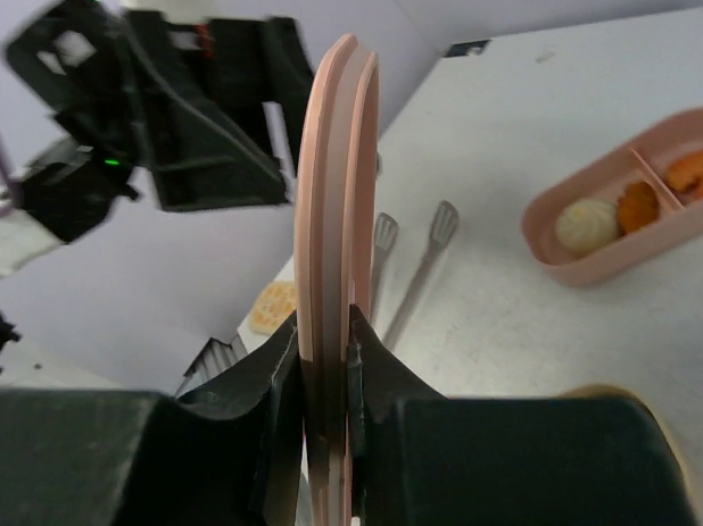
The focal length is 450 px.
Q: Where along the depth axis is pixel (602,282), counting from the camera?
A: 0.405 meters
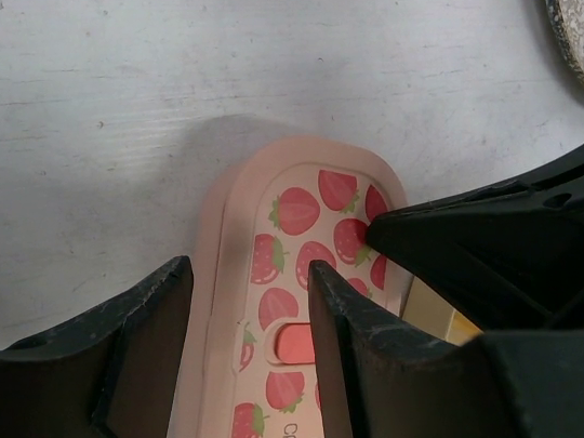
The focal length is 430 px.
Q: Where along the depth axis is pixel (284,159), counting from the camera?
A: 0.185 meters
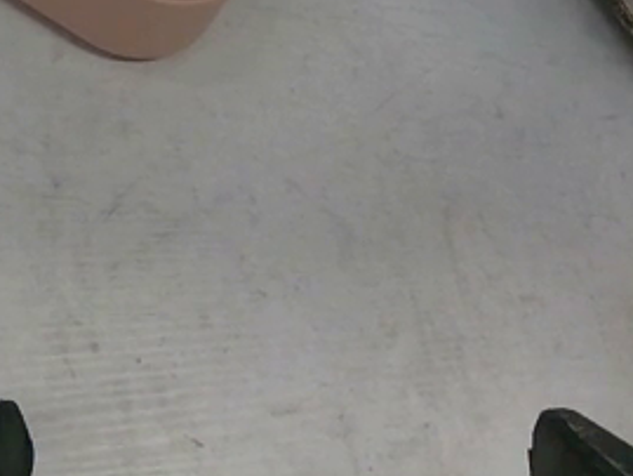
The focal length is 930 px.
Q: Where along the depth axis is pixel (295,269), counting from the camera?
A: 0.356 meters
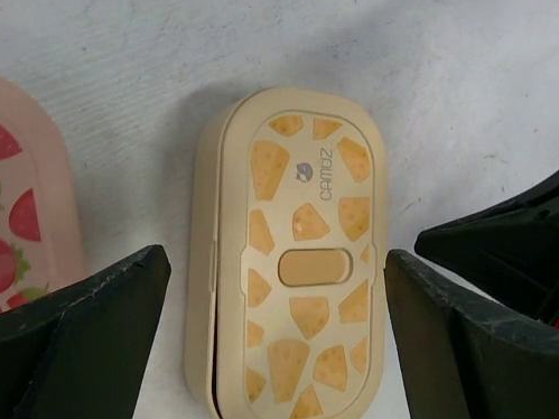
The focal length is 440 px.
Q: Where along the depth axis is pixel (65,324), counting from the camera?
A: 0.086 meters
